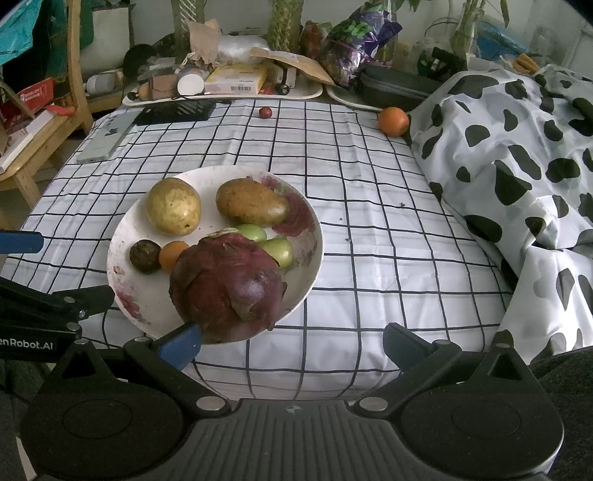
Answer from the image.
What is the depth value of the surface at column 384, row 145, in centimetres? About 39.6 cm.
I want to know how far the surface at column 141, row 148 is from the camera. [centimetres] About 36.6 cm.
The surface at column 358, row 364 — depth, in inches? About 8.4 in.
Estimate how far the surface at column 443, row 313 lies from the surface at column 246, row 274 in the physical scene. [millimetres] About 198 mm.
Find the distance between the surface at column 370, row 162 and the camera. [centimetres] About 36.5 cm.
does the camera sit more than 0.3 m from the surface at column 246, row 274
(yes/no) No.
